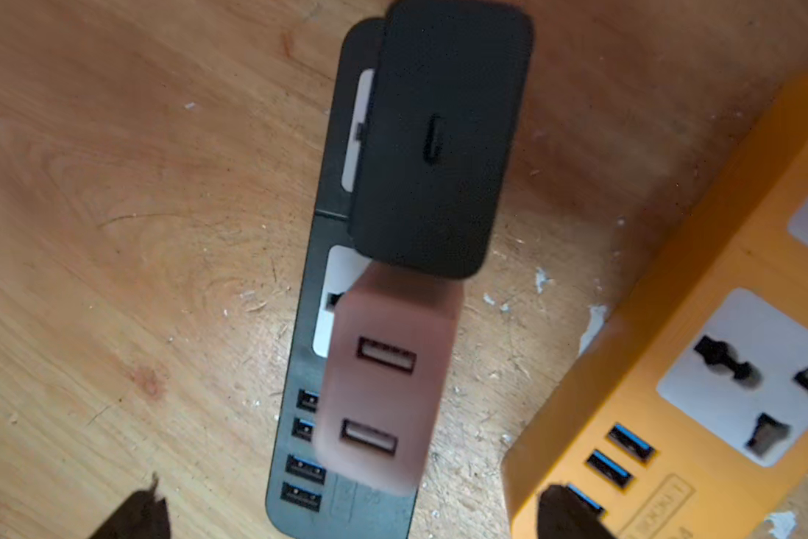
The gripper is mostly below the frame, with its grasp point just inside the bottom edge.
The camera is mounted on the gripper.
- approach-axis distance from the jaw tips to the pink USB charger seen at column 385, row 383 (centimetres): 2
